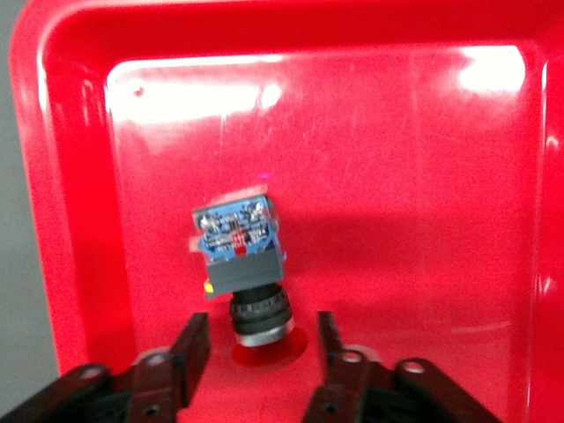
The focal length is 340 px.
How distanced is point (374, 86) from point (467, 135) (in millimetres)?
54

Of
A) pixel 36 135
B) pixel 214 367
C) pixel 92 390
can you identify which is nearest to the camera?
pixel 92 390

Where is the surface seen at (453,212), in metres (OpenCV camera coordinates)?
(0.089, -0.001, 0.179)

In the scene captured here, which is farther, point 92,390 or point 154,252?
point 154,252

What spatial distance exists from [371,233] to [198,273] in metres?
0.094

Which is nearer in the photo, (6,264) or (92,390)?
(92,390)

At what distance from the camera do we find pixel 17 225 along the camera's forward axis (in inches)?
6.96

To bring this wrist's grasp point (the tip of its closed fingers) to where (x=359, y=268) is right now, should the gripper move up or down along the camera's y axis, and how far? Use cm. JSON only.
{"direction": "up", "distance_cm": 3.4}

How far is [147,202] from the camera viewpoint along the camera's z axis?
0.575 feet

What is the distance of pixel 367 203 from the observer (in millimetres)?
178

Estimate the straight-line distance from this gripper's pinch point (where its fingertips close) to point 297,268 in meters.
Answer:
0.042

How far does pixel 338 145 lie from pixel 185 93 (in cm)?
8.1

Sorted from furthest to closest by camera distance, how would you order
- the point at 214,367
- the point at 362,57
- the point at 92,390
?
the point at 214,367 → the point at 362,57 → the point at 92,390

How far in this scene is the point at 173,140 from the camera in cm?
17.1

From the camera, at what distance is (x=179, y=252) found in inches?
7.05

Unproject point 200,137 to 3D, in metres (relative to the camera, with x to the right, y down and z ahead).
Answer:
(-0.042, -0.039, 0.171)

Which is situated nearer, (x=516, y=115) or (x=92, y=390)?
(x=92, y=390)

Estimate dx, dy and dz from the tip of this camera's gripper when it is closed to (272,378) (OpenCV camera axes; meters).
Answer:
(0.004, 0.029, 0.026)

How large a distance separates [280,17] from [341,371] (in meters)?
0.146

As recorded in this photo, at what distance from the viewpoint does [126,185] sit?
0.174 meters

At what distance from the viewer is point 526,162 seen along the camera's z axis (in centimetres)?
17.6

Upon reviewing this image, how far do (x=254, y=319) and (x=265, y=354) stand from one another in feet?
0.060

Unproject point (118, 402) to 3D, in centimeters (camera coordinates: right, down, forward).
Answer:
(-5.1, 5.8, 10.4)

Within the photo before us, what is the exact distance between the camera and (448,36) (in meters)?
0.164

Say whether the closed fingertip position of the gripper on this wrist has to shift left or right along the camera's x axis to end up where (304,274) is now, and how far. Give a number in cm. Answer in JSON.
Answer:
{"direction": "right", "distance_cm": 2.1}

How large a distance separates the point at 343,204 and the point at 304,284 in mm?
47

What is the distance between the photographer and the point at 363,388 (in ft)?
0.322
